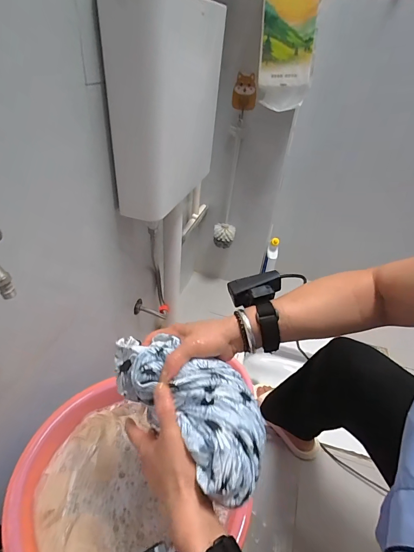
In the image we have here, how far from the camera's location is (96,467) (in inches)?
20.58

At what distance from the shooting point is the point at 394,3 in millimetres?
927

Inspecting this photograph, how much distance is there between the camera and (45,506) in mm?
468

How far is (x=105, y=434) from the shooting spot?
1.881 ft

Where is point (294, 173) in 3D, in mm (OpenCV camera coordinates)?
(327, -383, 1205)

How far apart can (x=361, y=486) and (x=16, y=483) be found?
2.443ft

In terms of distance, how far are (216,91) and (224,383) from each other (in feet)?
2.347

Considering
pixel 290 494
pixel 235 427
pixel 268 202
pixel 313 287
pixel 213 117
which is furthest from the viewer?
pixel 268 202

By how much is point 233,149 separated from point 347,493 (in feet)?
3.348

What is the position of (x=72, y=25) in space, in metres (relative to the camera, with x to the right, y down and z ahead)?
(-0.192, -0.358, 0.466)

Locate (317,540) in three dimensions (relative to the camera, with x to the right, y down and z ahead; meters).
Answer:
(0.236, 0.563, 0.683)

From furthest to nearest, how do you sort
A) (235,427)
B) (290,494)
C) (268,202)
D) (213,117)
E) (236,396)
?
(268,202) > (213,117) > (290,494) > (236,396) > (235,427)

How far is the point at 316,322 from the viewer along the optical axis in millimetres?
397

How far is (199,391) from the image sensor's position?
13.97 inches

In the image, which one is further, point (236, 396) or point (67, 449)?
point (67, 449)

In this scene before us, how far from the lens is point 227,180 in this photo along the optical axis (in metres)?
1.198

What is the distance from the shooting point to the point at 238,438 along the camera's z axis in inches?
12.11

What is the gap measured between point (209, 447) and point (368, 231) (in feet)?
4.357

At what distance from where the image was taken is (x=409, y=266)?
14.38 inches

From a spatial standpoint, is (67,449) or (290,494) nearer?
(67,449)

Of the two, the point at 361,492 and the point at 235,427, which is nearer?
the point at 235,427

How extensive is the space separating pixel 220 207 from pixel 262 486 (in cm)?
93.9

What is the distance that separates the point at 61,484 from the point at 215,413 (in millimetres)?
345
